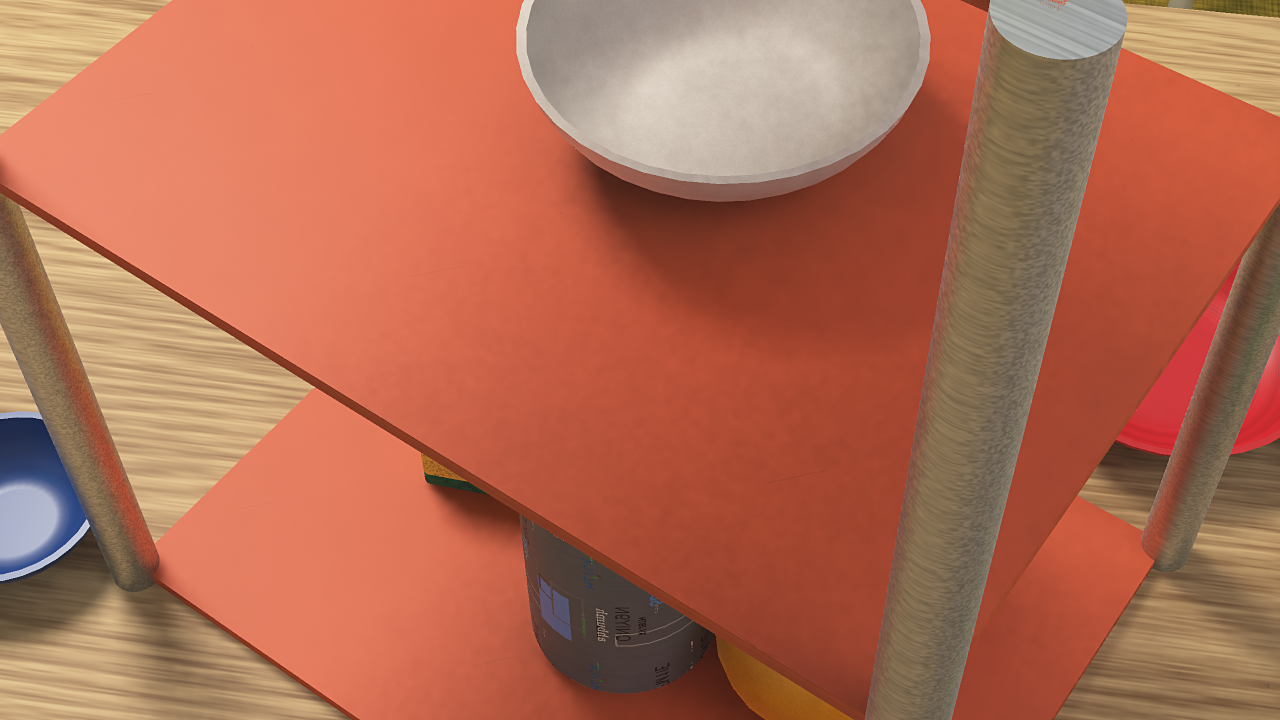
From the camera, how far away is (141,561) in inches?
29.85

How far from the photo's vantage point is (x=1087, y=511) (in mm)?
783

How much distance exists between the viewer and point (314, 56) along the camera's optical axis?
0.61 metres

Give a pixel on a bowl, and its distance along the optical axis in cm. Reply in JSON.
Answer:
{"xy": [723, 86], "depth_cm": 59.8}

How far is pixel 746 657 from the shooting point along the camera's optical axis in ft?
2.24

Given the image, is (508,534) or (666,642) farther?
(508,534)

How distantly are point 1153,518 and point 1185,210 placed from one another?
0.22 m

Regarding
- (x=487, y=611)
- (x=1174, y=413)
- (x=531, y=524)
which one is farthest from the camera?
(x=1174, y=413)

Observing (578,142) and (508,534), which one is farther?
(508,534)

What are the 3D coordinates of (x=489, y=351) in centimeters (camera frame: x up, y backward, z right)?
(0.2, -54.0, -4.3)

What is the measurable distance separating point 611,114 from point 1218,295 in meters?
0.37

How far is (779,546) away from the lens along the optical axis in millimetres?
499

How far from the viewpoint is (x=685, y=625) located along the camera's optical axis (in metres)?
0.70

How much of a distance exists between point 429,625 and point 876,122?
298 mm

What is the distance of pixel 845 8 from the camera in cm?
60.1

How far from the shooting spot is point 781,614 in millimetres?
487

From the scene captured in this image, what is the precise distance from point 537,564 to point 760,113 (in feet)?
0.63

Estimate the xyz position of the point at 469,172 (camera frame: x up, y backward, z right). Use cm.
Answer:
(5.7, -58.3, -5.2)
